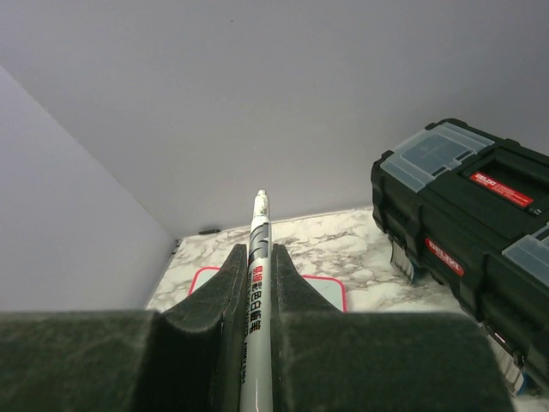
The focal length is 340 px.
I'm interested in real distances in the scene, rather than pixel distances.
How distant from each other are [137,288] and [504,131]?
3.254ft

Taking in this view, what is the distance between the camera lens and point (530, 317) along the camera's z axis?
36.0 centimetres

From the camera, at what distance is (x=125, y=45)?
681 millimetres

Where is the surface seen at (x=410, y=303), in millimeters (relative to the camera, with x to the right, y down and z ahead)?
(240, 171, 602)

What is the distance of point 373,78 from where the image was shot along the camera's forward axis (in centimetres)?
61.6

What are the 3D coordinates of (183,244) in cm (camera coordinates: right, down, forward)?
(-30.1, 11.7, 108.3)

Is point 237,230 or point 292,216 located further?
point 237,230

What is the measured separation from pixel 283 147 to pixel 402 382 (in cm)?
75.7

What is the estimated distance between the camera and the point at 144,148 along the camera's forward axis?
0.874 meters

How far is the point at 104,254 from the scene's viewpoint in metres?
0.917

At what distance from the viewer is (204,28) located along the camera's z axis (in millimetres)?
621

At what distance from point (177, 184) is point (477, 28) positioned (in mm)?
760

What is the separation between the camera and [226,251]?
952 millimetres

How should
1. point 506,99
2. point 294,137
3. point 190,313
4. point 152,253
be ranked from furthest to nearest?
1. point 152,253
2. point 294,137
3. point 506,99
4. point 190,313

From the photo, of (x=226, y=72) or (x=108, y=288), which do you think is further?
(x=108, y=288)

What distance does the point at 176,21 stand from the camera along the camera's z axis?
623 millimetres

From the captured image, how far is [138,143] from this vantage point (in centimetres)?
86.8

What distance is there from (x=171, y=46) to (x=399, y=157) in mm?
486

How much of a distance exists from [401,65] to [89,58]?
643 millimetres

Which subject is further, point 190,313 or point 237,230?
point 237,230

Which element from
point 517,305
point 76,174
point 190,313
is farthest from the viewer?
point 76,174

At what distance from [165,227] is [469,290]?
0.921 meters

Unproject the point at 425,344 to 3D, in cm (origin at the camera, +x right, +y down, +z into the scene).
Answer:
(1.5, 1.4, 3.4)
